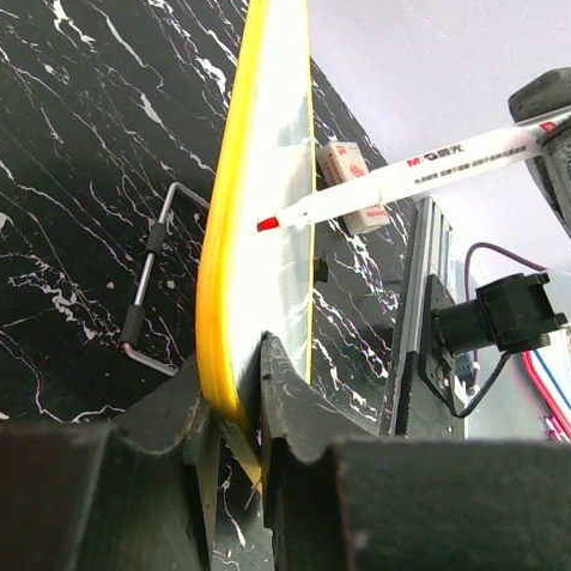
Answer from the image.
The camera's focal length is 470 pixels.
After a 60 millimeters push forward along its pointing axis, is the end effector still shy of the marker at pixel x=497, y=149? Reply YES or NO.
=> NO
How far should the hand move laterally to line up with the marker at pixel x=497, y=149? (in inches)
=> right: 2.8 inches
